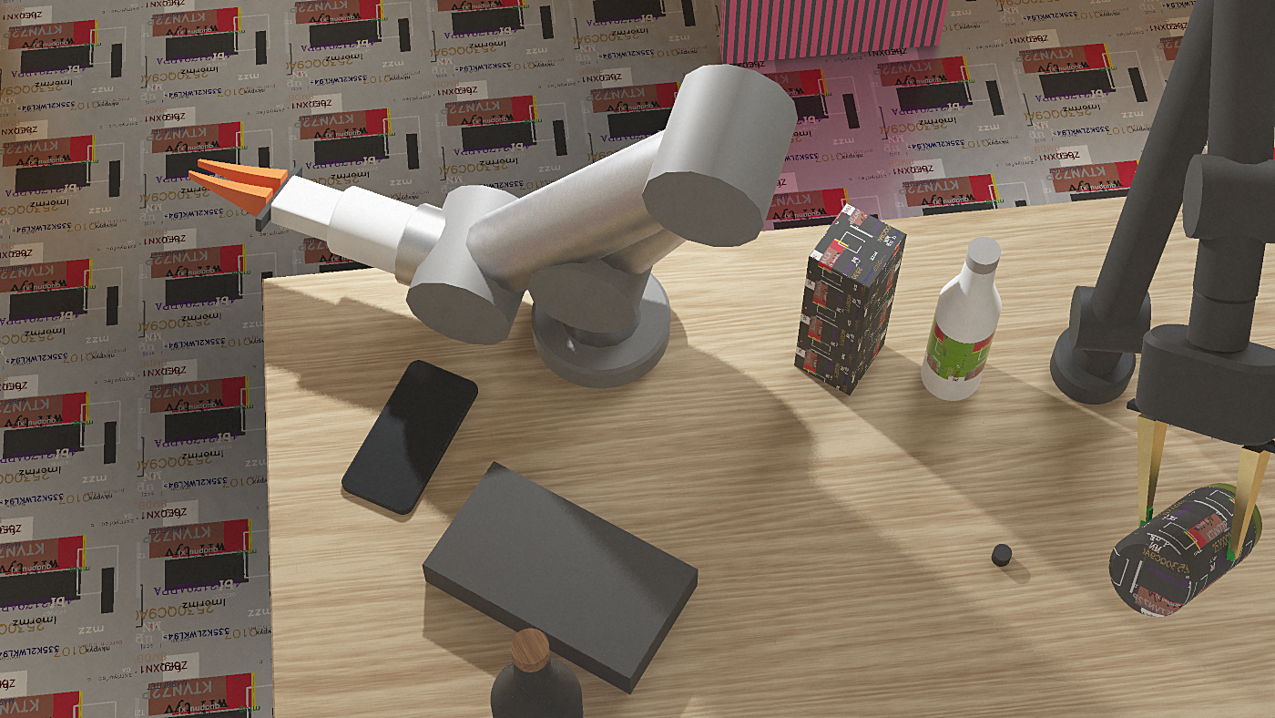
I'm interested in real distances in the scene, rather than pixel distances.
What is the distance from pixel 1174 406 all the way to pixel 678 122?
0.483 m

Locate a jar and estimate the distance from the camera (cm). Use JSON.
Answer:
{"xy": [1179, 551], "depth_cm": 152.1}

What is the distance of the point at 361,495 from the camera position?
198.2 centimetres

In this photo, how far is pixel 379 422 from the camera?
2020mm

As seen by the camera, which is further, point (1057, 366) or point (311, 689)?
point (1057, 366)

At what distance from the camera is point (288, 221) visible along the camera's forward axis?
2.010 meters

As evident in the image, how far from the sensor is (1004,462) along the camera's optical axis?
6.585 feet

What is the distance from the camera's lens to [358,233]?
6.502 feet

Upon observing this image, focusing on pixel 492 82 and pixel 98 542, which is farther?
pixel 492 82

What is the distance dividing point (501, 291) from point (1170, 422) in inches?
26.70

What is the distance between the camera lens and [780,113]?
174.5cm

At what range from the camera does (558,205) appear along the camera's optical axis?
1.852m

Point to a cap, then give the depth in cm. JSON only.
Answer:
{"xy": [1001, 555], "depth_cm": 194.3}

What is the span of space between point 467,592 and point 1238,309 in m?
0.768

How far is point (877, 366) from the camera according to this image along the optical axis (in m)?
2.060

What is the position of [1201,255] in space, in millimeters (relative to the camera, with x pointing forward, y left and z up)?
(1492, -412, 75)

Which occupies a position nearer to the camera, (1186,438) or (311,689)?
(311,689)

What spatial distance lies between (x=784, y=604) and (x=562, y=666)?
1.048ft

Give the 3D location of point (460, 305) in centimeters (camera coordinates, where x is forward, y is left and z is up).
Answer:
(195.5, 16.9, 5.1)
